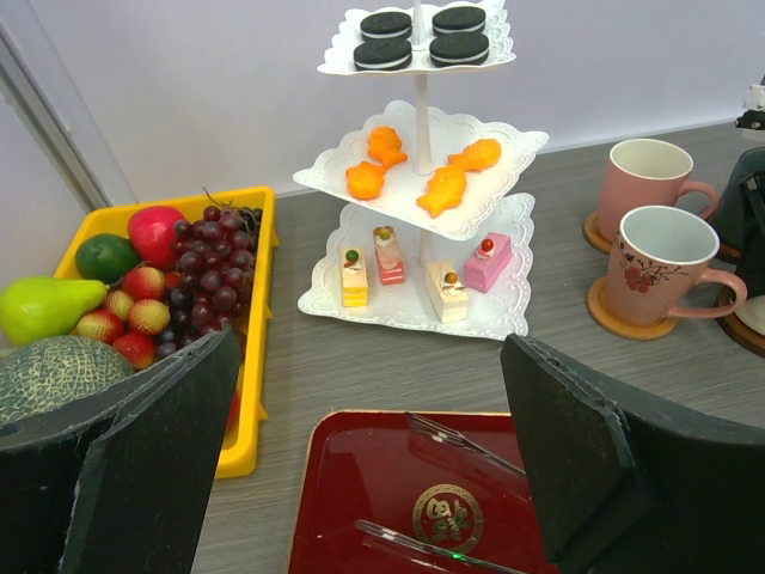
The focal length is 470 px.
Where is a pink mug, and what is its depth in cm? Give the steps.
Position in the image: (665, 245)
Edge pixels: (666, 207), (678, 316)
Span in pixels = √((678 − 666)² + (316 − 207)²) = 110 px
Real span ≈ 10.6 cm
Distance = focal length × real span / span in pixels = 470 × 10.6 / 110 = 45.3 cm
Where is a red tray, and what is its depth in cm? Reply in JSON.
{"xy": [373, 471], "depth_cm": 40.3}
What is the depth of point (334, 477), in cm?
40.3
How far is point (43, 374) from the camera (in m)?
0.357
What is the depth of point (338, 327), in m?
0.521
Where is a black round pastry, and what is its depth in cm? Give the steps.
Position in the image: (460, 48)
Edge pixels: (430, 50), (488, 48)
Span in pixels = √((488 − 430)² + (50 − 48)²) = 58 px
Real span ≈ 4.2 cm
Distance = focal length × real span / span in pixels = 470 × 4.2 / 58 = 34.0 cm
